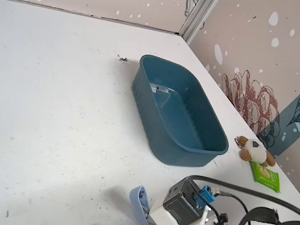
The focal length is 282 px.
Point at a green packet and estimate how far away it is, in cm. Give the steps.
Position in the image: (265, 178)
Endpoints: (251, 169), (279, 184)
Apparent size = sqrt((279 - 251)^2 + (184 - 169)^2) = 32 px
True size ≈ 7.9 cm
Distance from the camera = focal length * true size / apparent size = 282 * 7.9 / 32 = 69.6 cm
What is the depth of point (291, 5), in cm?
75.8
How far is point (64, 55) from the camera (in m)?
0.555
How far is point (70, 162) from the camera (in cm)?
41.8
